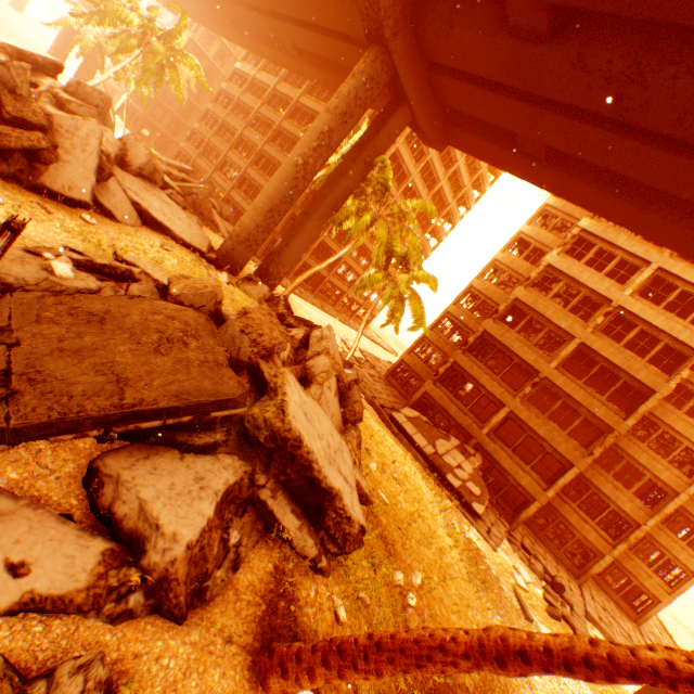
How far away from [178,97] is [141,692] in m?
37.6

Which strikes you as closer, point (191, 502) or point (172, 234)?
point (191, 502)

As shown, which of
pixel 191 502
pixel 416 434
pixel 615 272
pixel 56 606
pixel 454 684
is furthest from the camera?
pixel 615 272

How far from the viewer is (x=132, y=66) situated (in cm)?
3547

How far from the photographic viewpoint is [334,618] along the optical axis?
18.7ft

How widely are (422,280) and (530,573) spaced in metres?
16.6

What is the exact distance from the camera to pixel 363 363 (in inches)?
1206

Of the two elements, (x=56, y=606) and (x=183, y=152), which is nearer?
(x=56, y=606)

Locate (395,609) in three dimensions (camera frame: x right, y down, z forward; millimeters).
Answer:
(1107, 6033, 7961)

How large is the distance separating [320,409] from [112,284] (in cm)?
539

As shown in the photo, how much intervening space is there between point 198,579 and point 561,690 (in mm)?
15216

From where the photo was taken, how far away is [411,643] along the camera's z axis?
12.6 ft

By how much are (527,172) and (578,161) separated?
2.65 m

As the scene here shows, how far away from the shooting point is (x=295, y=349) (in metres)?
13.3

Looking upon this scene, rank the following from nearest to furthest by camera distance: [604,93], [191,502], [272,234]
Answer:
[191,502] → [604,93] → [272,234]

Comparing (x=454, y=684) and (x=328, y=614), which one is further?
(x=454, y=684)

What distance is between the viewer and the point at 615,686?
14508mm

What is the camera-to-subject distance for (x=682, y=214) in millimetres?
14523

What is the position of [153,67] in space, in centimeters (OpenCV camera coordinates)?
(-1453, -2096, 2605)

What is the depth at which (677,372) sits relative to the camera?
19281 millimetres

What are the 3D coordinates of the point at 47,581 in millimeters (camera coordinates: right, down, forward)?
(-2994, 2344, 3465)

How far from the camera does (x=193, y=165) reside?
143 ft

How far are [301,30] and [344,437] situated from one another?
29.0 metres
